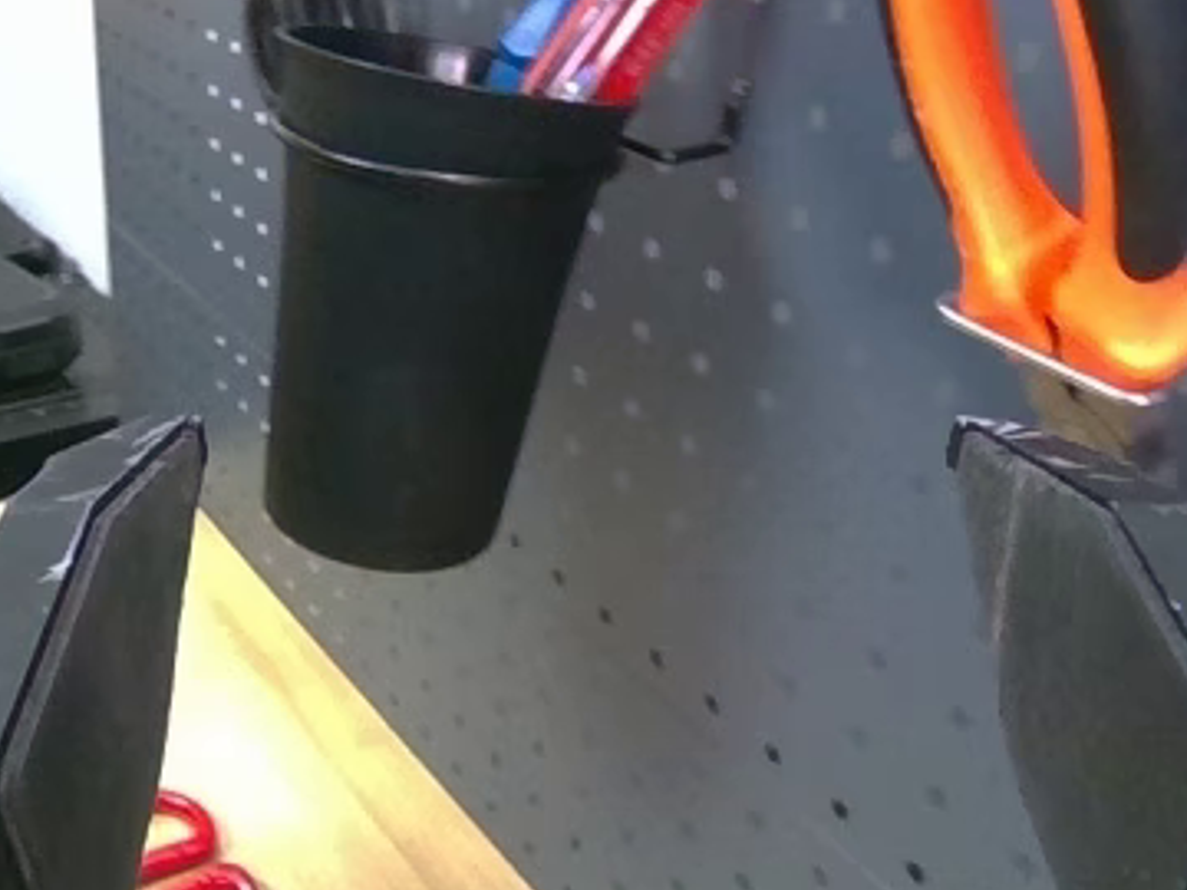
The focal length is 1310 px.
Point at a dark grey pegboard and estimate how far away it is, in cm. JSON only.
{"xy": [707, 700], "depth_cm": 36.9}
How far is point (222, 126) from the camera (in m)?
0.58
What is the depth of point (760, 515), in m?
0.34
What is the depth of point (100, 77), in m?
0.71
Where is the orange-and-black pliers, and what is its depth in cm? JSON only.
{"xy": [1096, 288], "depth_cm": 21.3}
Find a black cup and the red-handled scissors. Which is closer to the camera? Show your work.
Black cup: pixel (436, 189), depth ≈ 27.7 cm
Red-handled scissors: pixel (222, 881), depth ≈ 46.7 cm
Comparison: 27.7 < 46.7
Closer: black cup
